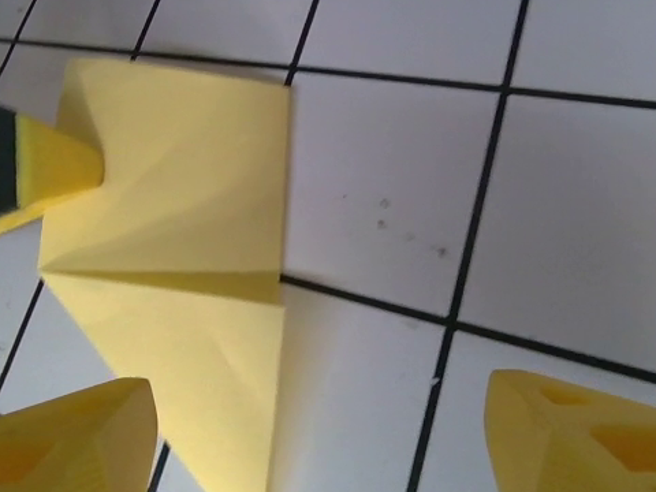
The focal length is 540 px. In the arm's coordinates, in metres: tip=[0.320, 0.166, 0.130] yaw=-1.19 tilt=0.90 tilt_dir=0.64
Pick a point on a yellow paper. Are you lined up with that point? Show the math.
Yellow paper: pixel (160, 260)
Where the gripper would land if lowered vertically: (416, 415)
Offset right in the image ≈ -0.101 m
Offset up in the image ≈ 0.064 m
Image right, in the arm's axes = (cos(yaw), sin(yaw)) = (cos(-1.19), sin(-1.19)) = (0.372, -0.928)
Image up, in the arm's axes = (-sin(yaw), cos(yaw)) = (0.928, 0.372)
Move = offset right × image right + offset up × image up = -0.101 × (0.372, -0.928) + 0.064 × (0.928, 0.372) = (0.022, 0.118) m
Goal = tip + move = (0.320, 0.166) + (0.022, 0.118) = (0.342, 0.284) m
Length of the move = √(0.022² + 0.118²) = 0.120 m
Lined up (within 0.02 m)? 0.120 ≥ 0.02, so no
